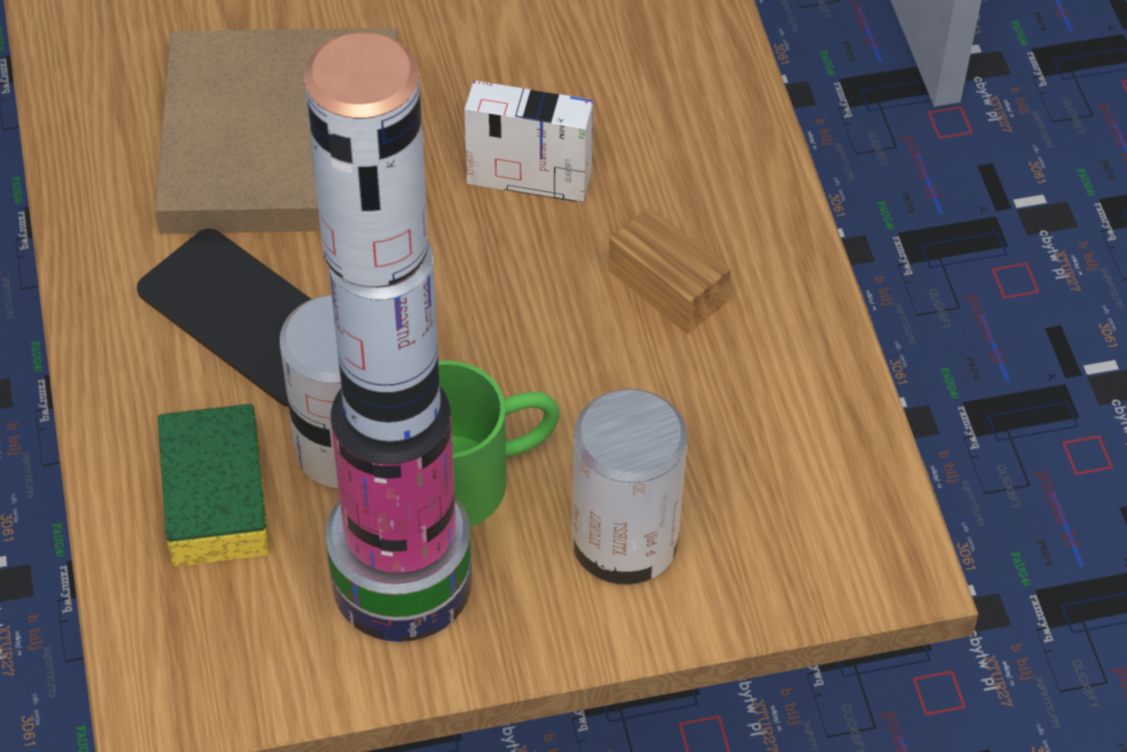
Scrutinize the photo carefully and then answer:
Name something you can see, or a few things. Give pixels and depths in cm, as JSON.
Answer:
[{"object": "box", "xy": [528, 141], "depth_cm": 165.8}, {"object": "phone", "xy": [226, 305], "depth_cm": 163.3}]

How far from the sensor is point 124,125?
1.736 metres

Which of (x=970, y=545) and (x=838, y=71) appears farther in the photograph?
(x=838, y=71)

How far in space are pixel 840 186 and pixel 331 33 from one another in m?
1.234

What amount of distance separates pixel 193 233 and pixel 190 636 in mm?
313

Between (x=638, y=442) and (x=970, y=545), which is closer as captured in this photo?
(x=638, y=442)

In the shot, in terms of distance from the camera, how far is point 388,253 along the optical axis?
1216mm

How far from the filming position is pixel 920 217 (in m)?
2.861

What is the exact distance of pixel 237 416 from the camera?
154.8 cm

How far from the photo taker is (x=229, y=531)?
1500mm

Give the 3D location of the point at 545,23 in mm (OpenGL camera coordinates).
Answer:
(-13, 255, -1797)

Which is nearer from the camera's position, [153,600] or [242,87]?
[153,600]

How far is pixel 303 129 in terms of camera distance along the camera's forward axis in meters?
1.701

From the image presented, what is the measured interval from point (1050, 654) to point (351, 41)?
61.26 inches

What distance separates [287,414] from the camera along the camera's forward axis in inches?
62.70

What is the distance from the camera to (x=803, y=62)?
3.003 m

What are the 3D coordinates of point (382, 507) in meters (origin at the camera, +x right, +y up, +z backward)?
(-0.101, -0.073, -1.381)

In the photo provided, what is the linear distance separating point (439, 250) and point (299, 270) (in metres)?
0.095
